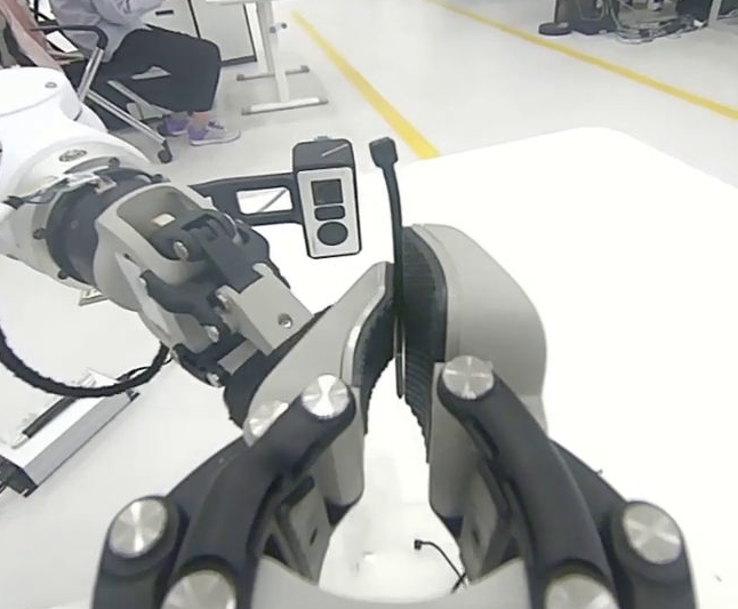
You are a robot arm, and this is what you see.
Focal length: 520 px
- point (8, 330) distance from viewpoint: 1.608 meters
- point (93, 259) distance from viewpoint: 0.239 meters
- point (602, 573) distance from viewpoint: 0.064 meters
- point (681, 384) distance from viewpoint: 0.371 meters
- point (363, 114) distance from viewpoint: 2.694 meters
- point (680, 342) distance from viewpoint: 0.400 meters
